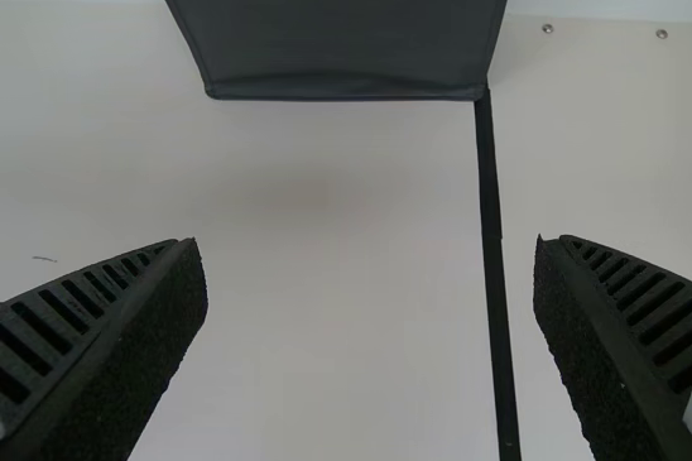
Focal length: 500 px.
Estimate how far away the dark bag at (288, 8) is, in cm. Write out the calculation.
True span ≈ 28.9 cm
Edges: (171, 8), (503, 8)
Span in pixels = 503 - 171 = 332 px
Depth = focal length × true span / span in pixels = 500 × 28.9 / 332 = 43.5 cm
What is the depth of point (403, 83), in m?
0.52
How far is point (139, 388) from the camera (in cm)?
8.6
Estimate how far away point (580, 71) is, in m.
0.56
